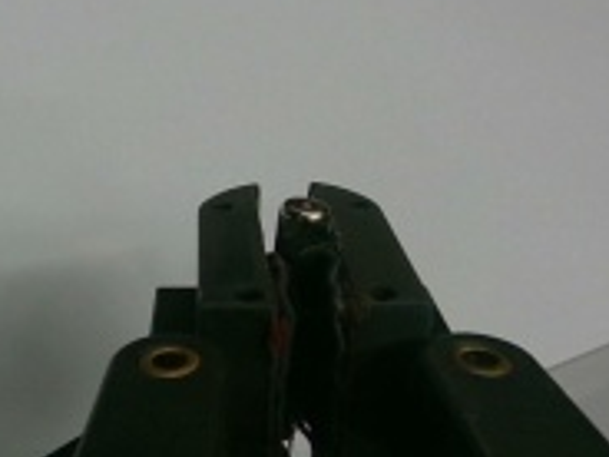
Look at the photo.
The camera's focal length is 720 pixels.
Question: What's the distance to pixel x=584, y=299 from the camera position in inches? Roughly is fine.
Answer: 8 inches

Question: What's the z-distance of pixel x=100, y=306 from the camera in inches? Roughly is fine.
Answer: 5 inches

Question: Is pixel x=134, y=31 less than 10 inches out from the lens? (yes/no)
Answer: yes

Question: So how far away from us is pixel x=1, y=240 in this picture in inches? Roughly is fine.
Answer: 5 inches

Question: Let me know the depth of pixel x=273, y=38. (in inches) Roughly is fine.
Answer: 9 inches

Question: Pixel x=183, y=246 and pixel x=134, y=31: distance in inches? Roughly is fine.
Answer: 3 inches

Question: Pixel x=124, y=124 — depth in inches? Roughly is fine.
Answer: 7 inches

